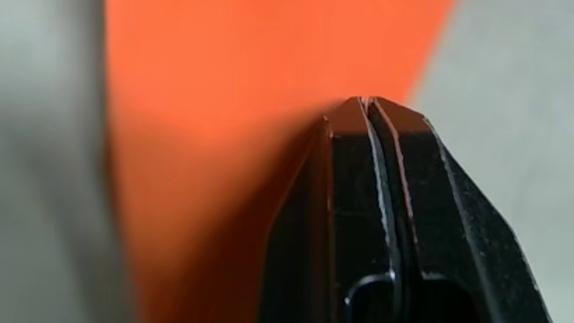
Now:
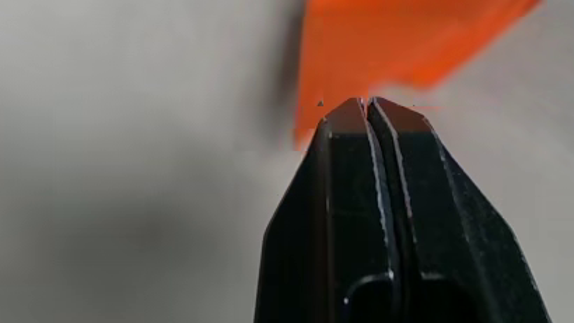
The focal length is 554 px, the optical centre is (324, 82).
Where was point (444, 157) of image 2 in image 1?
on the gripper
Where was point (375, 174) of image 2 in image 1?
on the gripper
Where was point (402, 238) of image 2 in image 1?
on the gripper
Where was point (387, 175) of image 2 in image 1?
on the gripper
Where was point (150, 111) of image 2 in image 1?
out of view
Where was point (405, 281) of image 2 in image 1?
on the gripper
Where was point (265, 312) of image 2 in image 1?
on the gripper
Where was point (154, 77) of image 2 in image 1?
out of view
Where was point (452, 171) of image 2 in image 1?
on the gripper
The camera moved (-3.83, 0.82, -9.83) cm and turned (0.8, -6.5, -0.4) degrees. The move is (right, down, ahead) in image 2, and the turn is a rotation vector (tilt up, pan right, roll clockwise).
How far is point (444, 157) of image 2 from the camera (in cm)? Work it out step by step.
In image 1: it moves with the camera, so can't triangulate
Depth by eye ≈ 7.4 cm
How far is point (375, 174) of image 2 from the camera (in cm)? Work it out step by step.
In image 1: it moves with the camera, so can't triangulate
Depth by eye ≈ 6.9 cm
